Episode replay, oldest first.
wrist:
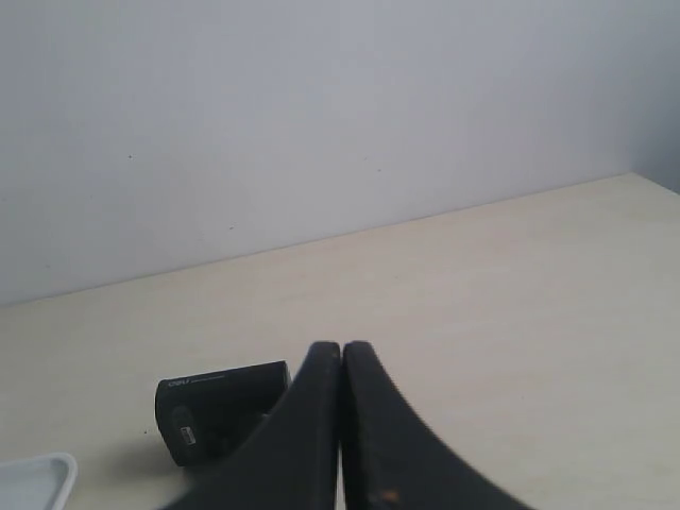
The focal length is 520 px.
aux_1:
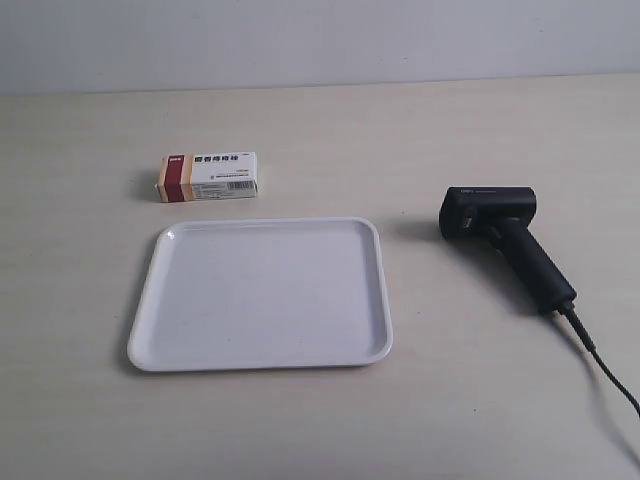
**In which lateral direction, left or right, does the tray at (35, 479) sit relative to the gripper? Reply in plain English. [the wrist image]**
Aligning the TCP with the tray at (35, 479) requires a shift to the left.

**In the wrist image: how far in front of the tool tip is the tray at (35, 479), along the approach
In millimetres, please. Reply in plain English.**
Counting only the direction the gripper points, the tray at (35, 479) is ahead of the jaw tips by 216mm.

